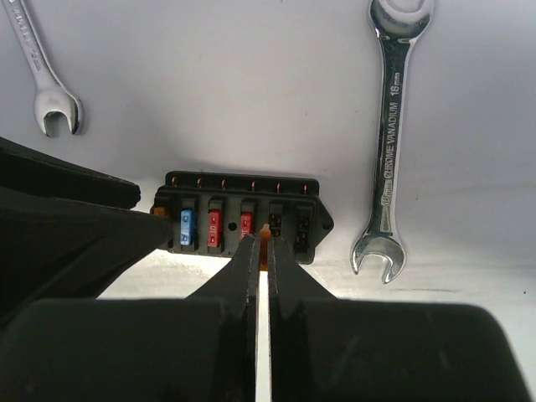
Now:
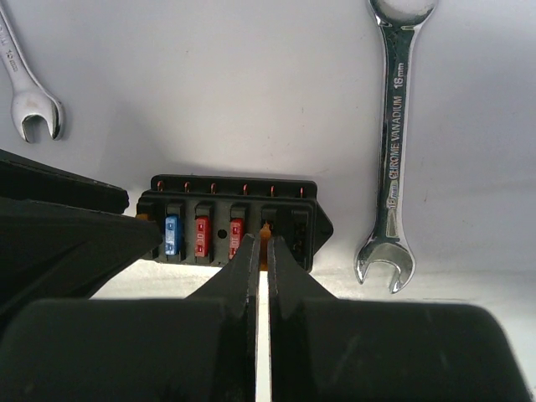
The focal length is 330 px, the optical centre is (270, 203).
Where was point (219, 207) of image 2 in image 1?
[230, 202]
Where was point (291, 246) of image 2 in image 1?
[293, 238]
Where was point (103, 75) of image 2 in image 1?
[121, 76]
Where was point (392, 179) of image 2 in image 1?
[386, 179]
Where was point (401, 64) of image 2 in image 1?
[397, 73]
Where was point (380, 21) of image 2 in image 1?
[379, 34]
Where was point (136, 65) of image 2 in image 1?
[152, 67]
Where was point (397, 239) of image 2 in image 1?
[390, 234]
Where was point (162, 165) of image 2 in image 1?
[175, 162]
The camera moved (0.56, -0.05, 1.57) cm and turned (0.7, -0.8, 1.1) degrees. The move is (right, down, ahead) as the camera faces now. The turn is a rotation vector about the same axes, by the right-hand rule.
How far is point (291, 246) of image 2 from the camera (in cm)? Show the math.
Match in image 1: (293, 238)
Lens distortion: small
With the camera's turn undone = (293, 238) rotated by (-0.7, 0.8, -1.1) degrees = (298, 242)
Parallax in x = 298 - 291 = 7 px, too small to triangulate
Depth by eye ~ 16.5 cm
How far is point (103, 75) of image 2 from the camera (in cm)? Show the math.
Match in image 1: (121, 76)
Lens distortion: small
With the camera's turn undone = (121, 76) rotated by (-0.7, 0.8, -1.1) degrees = (125, 84)
Parallax in x = 125 - 103 = 22 px
Pixels from centre = 125 - 270 = -145 px
Depth = (focal length * move right - pixels from centre * move ahead) / parallax = (330 * 0.56 - (-145) * 1.57) / 22 = (184.8 - (-227.65)) / 22 = 412.45 / 22 = 18.7 cm
